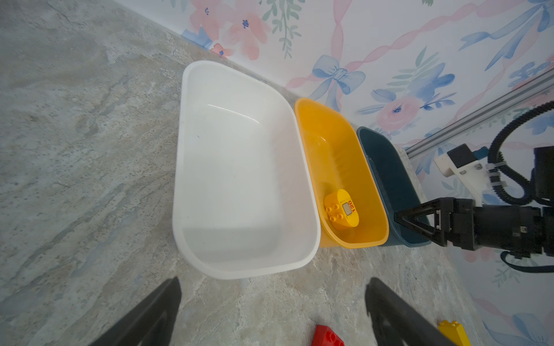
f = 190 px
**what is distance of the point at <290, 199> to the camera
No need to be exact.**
282 mm from the camera.

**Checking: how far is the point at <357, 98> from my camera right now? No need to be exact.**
Roughly 535 mm from the viewpoint.

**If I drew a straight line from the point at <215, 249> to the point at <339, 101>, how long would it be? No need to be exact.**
Roughly 488 mm in a straight line.

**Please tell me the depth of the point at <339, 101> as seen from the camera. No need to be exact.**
Maybe 538 mm.

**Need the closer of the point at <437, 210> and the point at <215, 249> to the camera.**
The point at <215, 249>.

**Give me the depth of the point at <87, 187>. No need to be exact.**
Close to 185 mm.

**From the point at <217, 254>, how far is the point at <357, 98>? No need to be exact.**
Just about 518 mm.

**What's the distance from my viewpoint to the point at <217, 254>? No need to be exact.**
It's about 221 mm away.

